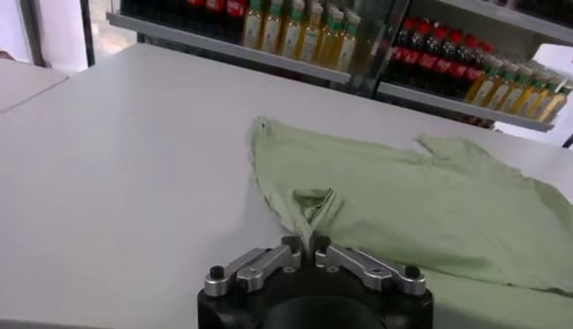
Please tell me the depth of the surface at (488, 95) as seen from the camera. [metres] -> about 1.241 metres
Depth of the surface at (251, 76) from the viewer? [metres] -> about 0.626 metres
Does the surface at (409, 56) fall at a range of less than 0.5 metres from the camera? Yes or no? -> no
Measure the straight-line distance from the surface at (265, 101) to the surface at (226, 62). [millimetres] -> about 849 millimetres
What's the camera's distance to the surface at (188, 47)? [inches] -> about 47.6 inches
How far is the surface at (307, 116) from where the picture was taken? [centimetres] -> about 53.5 centimetres
